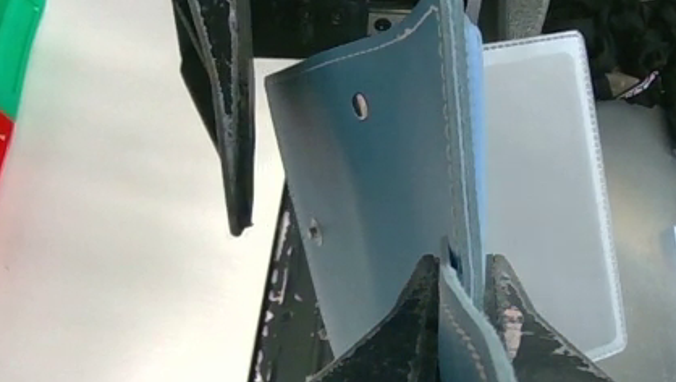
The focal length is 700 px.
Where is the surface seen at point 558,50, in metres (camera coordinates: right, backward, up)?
(0.056, -0.169, 0.035)

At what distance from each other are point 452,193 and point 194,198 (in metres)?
0.47

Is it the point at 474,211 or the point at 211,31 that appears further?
the point at 211,31

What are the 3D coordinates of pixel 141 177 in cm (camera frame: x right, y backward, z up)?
(-14.9, -58.5, 1.1)

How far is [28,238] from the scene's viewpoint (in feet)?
1.75

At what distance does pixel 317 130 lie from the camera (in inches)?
7.47

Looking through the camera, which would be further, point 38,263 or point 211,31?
point 38,263

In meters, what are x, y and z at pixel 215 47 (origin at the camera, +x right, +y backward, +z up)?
(-0.029, -0.182, 0.036)

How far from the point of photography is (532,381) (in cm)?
7.9

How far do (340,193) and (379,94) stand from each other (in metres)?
0.03

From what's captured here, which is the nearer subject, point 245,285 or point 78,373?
point 78,373

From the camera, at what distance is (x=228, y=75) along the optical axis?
0.18m

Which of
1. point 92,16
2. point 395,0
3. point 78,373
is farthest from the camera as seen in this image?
point 92,16

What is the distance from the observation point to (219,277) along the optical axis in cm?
56.6

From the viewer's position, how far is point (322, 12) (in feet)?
0.74

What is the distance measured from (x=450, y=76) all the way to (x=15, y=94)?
47.2 centimetres

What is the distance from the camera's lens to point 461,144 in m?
0.14

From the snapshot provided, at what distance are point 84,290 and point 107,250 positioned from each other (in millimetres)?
34

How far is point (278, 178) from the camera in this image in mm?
629

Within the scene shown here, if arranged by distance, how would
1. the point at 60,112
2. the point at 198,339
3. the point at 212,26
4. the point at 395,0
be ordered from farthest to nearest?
the point at 60,112, the point at 198,339, the point at 395,0, the point at 212,26

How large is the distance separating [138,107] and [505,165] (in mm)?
490

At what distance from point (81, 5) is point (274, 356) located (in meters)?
0.34

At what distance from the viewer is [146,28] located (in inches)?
25.82
